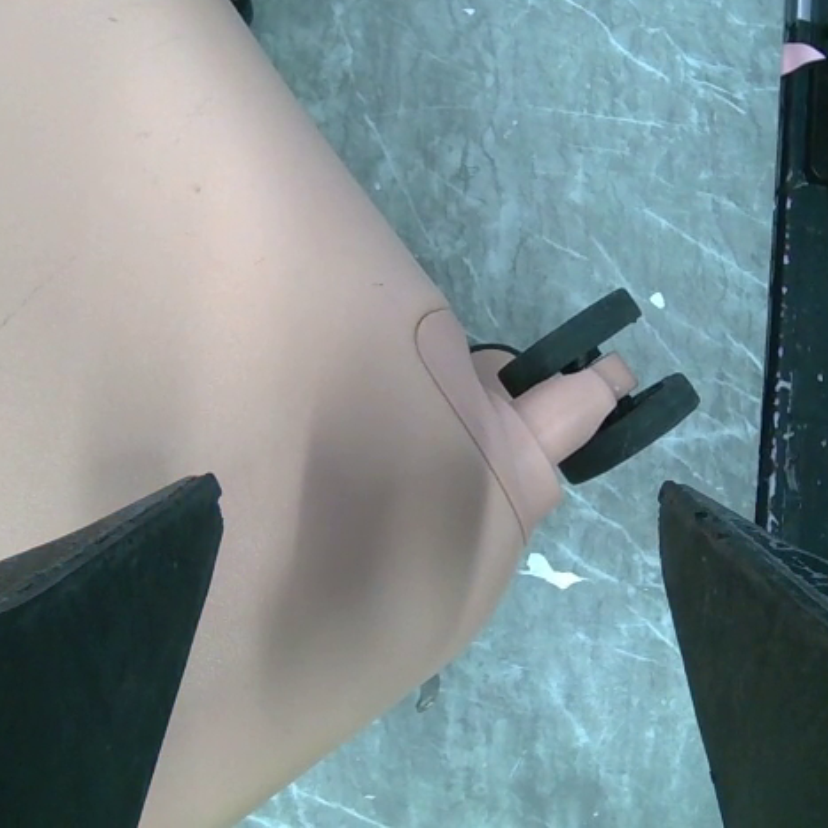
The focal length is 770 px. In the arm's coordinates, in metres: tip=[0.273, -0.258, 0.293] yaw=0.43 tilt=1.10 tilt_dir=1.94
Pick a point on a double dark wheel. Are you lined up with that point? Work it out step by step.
Double dark wheel: pixel (648, 415)
Where the gripper would land if it went straight down: (416, 516)
Gap right in the picture ≈ 0.076 m
Gap up in the picture ≈ 0.036 m
Picture right, in the arm's axes = (cos(yaw), sin(yaw)) = (cos(0.43), sin(0.43)) = (0.909, 0.417)
Picture up, in the arm's axes = (-sin(yaw), cos(yaw)) = (-0.417, 0.909)
Move = gap right · picture right + gap up · picture up = 0.076 · (0.909, 0.417) + 0.036 · (-0.417, 0.909) = (0.054, 0.064) m
Goal = tip + move = (0.273, -0.258) + (0.054, 0.064) = (0.327, -0.194) m
Distance to move = √(0.054² + 0.064²) = 0.084 m
Lined up (within 0.02 m)? 0.084 ≥ 0.02, so no
